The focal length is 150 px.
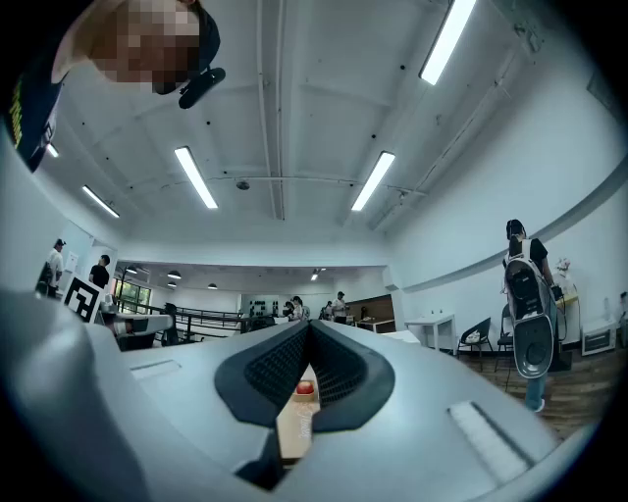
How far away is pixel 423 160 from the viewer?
2.03 metres

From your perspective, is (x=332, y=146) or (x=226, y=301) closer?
(x=332, y=146)

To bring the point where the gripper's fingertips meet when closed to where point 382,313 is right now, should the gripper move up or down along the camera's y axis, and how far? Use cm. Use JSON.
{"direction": "down", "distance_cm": 197.1}

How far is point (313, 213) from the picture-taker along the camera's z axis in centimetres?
370.0

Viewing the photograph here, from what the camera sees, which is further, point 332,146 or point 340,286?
point 340,286

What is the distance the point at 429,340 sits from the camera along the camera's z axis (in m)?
2.41

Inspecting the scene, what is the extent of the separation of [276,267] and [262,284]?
267.6 cm

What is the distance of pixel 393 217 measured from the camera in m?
3.47

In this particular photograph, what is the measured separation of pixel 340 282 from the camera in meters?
5.97

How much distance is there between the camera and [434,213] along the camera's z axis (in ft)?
7.89

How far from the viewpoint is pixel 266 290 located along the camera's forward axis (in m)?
5.49

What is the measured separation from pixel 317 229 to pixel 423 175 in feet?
8.61

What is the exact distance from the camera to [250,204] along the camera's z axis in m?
3.34

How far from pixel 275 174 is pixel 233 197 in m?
1.27

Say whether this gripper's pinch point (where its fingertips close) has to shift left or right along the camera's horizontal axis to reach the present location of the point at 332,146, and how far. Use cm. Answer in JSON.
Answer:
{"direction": "right", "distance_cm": 31.1}

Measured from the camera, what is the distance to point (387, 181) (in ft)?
8.72

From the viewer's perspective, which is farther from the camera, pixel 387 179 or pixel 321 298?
pixel 321 298

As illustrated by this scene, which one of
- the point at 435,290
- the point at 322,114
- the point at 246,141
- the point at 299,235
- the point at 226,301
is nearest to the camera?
the point at 322,114

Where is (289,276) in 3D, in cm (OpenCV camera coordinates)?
(-93.6, 112.4, 582.3)

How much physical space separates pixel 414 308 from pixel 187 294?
797.0cm

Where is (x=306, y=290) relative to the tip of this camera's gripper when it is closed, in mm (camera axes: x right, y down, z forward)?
(-258, 1633, 5590)

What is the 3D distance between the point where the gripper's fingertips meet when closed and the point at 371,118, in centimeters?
260.0

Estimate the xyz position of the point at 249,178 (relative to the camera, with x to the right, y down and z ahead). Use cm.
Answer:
(-94.7, -103.0, 199.5)

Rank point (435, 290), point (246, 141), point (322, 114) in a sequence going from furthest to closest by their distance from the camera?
point (435, 290) → point (246, 141) → point (322, 114)

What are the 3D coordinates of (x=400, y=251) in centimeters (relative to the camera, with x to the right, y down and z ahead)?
(220.4, 9.0, 342.2)

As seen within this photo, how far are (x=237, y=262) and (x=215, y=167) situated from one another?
205.1 centimetres

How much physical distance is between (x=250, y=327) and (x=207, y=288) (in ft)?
14.49
